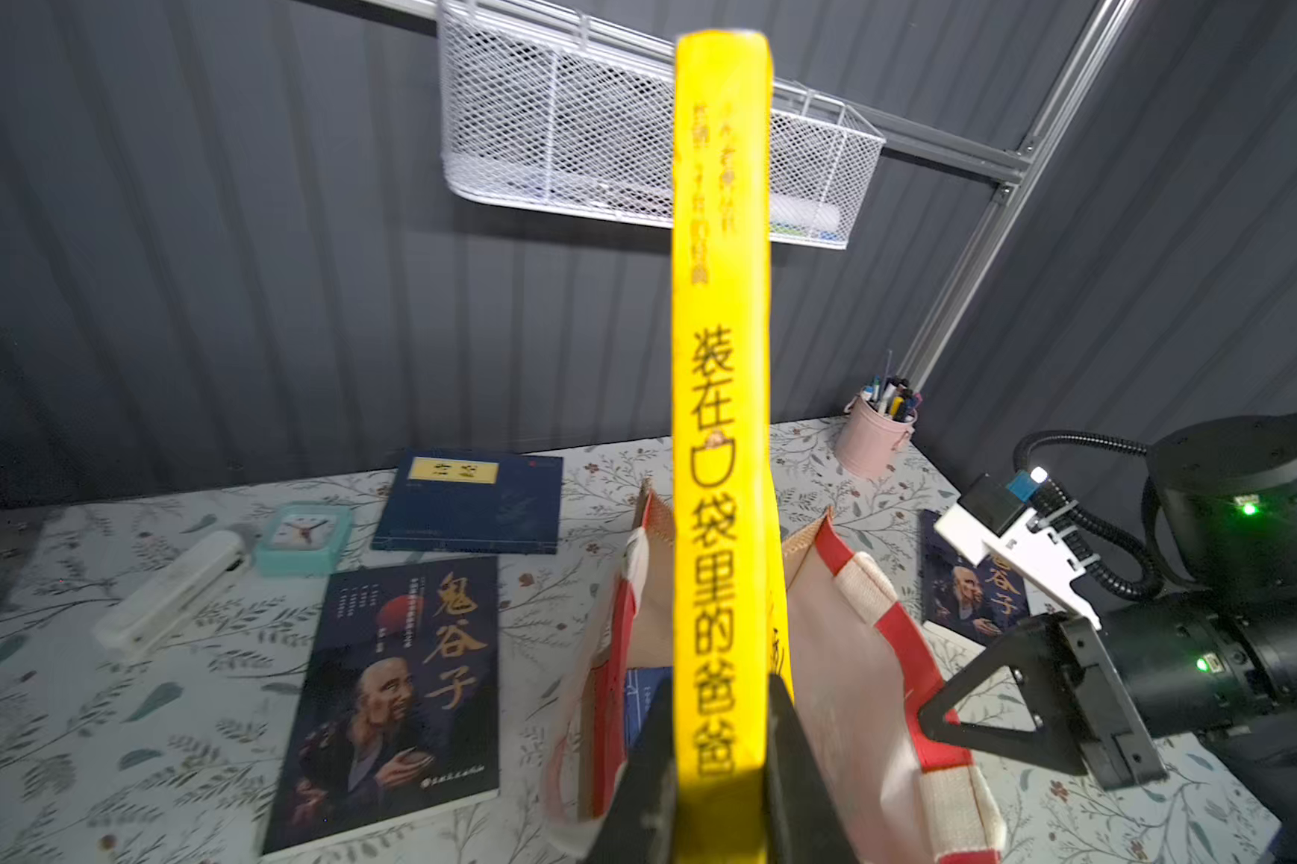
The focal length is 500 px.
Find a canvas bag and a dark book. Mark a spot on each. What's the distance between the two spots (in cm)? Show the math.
Canvas bag: pixel (913, 800), depth ≈ 28.3 cm
Dark book: pixel (390, 756), depth ≈ 38.8 cm
Offset in the image plane ≈ 36.6 cm
Depth offset = 38.8 - 28.3 = 10.5 cm
Straight-line distance = sqrt(offset in the image plane^2 + depth offset^2) = sqrt(36.6^2 + 10.5^2) = 38.1 cm
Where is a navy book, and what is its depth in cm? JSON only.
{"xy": [470, 501], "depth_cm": 58.4}
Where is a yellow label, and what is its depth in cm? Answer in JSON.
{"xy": [435, 470], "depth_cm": 59.9}
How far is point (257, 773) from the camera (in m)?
0.370
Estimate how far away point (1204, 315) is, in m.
0.600
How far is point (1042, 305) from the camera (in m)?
0.762
